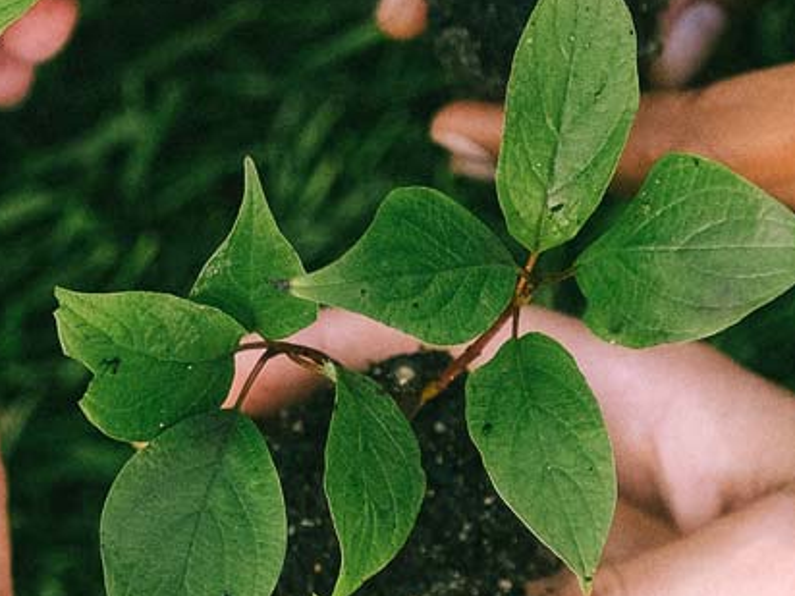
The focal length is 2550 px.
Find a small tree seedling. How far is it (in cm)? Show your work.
Pixel: (438, 299)
Opposite edges: (107, 583), (703, 161)
Apparent span = sqrt((703 - 107)^2 + (583 - 161)^2) = 730 px
Physical span: about 11.1 cm
Depth = focal length * physical span / apparent span = 2550 * 11.1 / 730 = 38.8 cm
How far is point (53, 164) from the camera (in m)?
0.644
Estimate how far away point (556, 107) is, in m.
0.385
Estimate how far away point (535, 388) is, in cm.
38.8
